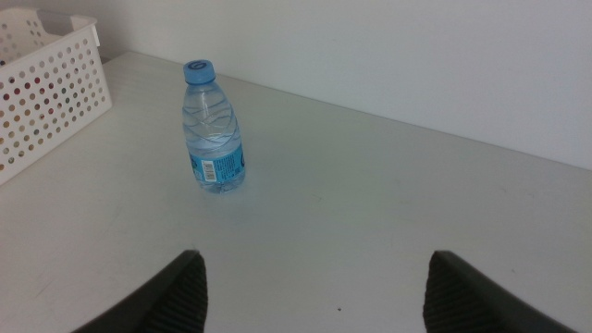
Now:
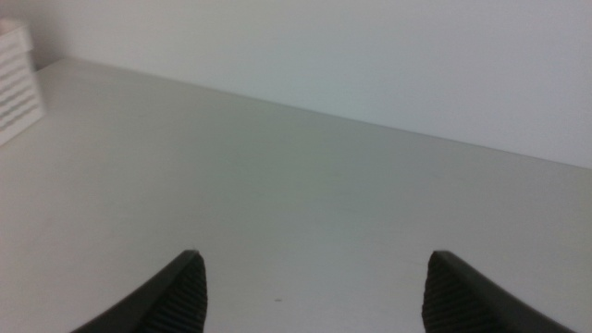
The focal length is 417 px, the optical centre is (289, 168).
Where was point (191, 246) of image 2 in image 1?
[248, 244]
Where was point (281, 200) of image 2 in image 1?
[337, 202]
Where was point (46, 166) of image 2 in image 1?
[112, 157]
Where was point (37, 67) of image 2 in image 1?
[104, 61]
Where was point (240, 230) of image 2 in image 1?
[296, 231]
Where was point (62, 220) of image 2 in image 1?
[127, 211]
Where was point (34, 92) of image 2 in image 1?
[102, 85]
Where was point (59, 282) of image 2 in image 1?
[124, 271]
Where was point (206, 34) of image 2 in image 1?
[267, 32]
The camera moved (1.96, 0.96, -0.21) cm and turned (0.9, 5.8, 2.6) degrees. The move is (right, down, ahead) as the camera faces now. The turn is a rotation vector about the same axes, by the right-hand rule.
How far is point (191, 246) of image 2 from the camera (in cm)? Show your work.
Same point in image 1: (248, 244)
Lens distortion: small
With the camera's turn undone = (248, 244) rotated by (-0.9, -5.8, -2.6) degrees = (208, 255)
Disparity in x = 208 - 191 = 17 px
Pixels from centre = 208 - 289 = -81 px
Depth = (focal length * move right - pixels from centre * move ahead) / disparity = (417 * 1.96 - (-81) * (-0.21)) / 17 = (817.32 - 17.01) / 17 = 800.31 / 17 = 47.1 cm
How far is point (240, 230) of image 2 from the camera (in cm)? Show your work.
Same point in image 1: (296, 231)
Lens distortion: small
With the camera's turn undone = (296, 231) rotated by (-0.9, -5.8, -2.6) degrees = (257, 239)
Disparity in x = 257 - 240 = 17 px
Pixels from centre = 257 - 289 = -32 px
Depth = (focal length * move right - pixels from centre * move ahead) / disparity = (417 * 1.96 - (-32) * (-0.21)) / 17 = (817.32 - 6.72) / 17 = 810.6 / 17 = 47.7 cm
